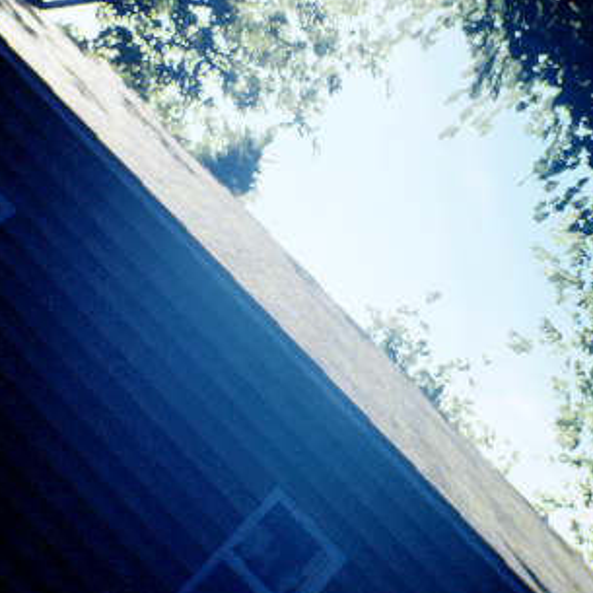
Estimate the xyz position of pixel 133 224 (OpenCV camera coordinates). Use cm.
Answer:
(-176, -81, 699)

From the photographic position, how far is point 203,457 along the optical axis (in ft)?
21.8

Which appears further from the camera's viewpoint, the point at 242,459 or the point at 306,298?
the point at 306,298

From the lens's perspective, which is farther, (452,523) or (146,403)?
(146,403)

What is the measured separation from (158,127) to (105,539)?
7.27 m

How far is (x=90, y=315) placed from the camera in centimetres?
676

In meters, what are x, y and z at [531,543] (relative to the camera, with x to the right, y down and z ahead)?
(2.97, 3.08, 7.81)

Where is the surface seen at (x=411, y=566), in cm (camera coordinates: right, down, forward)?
(124, 282, 670)

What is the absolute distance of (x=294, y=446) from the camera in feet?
22.2

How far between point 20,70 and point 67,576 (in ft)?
15.5

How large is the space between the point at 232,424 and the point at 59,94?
364 centimetres

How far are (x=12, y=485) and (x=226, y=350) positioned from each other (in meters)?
2.33

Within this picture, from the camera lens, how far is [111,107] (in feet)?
26.4

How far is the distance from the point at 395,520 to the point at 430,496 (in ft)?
4.19

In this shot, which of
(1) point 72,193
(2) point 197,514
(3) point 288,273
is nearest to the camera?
(2) point 197,514

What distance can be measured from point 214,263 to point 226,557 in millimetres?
2999

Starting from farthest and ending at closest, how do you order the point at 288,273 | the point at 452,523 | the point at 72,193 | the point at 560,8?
1. the point at 288,273
2. the point at 560,8
3. the point at 72,193
4. the point at 452,523

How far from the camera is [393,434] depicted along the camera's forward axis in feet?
19.4

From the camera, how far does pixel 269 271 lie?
7961 millimetres

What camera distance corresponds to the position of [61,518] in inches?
251

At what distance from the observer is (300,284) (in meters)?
9.72

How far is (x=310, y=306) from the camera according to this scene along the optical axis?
8.55m

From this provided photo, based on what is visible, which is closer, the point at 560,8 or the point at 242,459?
the point at 242,459
